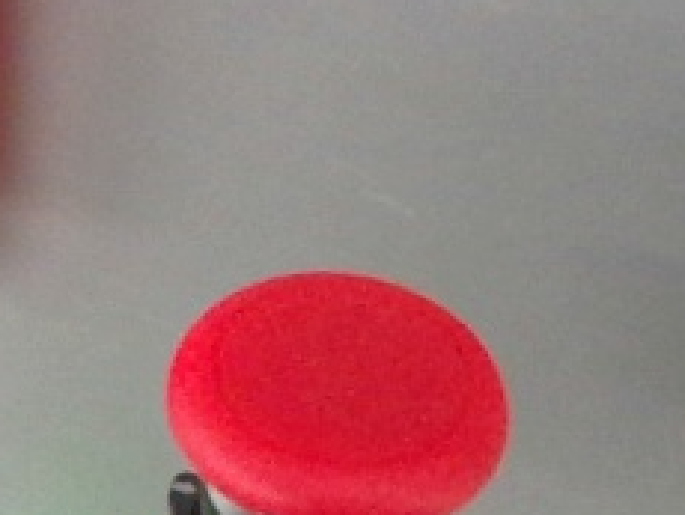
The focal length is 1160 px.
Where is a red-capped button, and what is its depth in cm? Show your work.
Location: (338, 403)
Edge pixels: (168, 403), (504, 403)
Apparent size = 504 - 168 = 336 px
Real size ~ 3.8 cm
Distance = focal length * real size / apparent size = 1160 * 3.8 / 336 = 13.1 cm
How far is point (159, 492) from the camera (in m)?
0.396
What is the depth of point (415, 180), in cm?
29.6
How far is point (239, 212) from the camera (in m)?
0.315
